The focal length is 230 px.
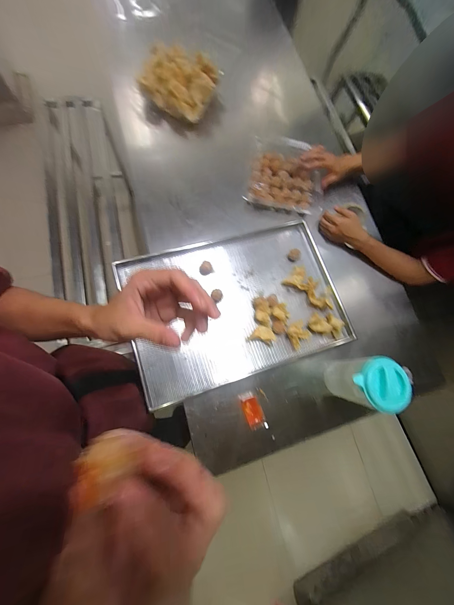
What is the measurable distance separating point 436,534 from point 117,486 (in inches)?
86.65

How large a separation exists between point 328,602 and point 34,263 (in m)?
2.510

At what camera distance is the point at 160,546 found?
0.106 m

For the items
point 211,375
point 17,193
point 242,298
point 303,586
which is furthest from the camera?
point 303,586

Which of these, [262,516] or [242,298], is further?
[262,516]

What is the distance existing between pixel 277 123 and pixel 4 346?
1.386 m

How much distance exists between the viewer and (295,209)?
771mm

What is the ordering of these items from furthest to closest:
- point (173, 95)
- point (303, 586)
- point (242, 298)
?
point (303, 586)
point (173, 95)
point (242, 298)

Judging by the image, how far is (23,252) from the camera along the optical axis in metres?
1.319

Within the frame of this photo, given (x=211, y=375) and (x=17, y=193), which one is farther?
(x=17, y=193)

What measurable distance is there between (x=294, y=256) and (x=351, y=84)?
5.095 ft

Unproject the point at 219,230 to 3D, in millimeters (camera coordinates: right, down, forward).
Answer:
(-26, -239, 778)

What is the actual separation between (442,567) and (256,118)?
2.471m

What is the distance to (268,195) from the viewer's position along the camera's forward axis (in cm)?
76.4

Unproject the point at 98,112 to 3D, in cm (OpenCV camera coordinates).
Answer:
(-65.5, -96.5, 118.4)

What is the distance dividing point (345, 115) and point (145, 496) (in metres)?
2.295

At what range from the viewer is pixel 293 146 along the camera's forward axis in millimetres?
818

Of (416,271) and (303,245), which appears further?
(416,271)

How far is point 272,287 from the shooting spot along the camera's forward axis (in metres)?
0.720

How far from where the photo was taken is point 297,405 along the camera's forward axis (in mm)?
663

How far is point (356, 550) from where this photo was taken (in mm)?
1426

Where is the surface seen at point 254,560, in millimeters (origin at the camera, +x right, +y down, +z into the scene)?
(187, 1781, 1609)

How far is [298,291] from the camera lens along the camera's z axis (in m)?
0.723
